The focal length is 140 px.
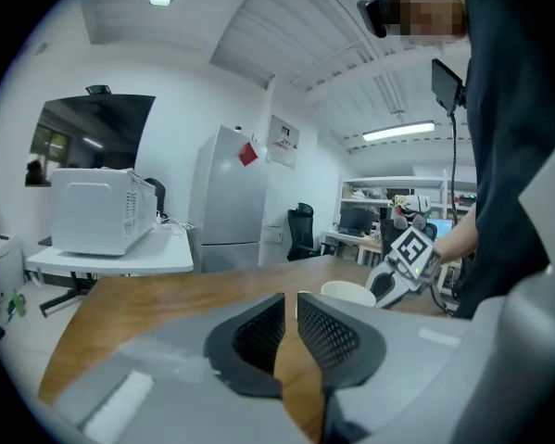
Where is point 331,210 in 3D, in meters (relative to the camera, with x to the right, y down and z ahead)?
(0.984, -0.204, 2.456)

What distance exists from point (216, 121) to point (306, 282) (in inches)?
64.18

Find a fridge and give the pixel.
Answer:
(229, 199)

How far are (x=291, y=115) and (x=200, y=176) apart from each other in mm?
1416

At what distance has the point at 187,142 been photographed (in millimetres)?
1113

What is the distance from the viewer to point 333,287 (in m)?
0.206

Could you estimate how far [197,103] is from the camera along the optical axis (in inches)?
42.05

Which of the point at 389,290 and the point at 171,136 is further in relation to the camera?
the point at 171,136

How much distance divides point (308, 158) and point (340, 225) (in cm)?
132.7

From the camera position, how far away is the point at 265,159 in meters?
1.118

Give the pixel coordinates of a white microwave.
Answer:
(94, 209)

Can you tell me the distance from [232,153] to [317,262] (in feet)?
2.992

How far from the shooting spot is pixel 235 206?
1.018 metres

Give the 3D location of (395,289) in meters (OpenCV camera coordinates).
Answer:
(0.237, 0.140, 0.215)

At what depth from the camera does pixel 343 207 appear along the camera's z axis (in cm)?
261.9

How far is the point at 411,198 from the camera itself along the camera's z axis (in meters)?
0.843

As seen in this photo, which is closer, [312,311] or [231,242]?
[312,311]

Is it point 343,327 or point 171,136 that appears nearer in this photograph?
point 343,327

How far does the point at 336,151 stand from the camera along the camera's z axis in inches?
94.38
